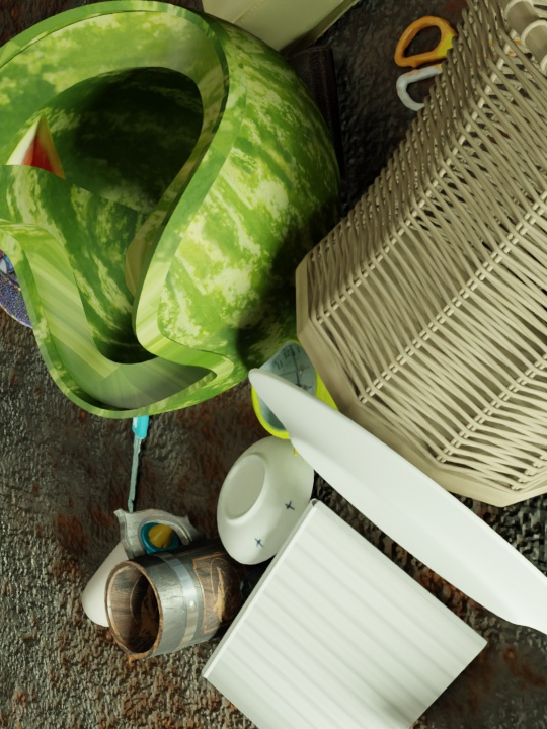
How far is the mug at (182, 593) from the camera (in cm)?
73.7
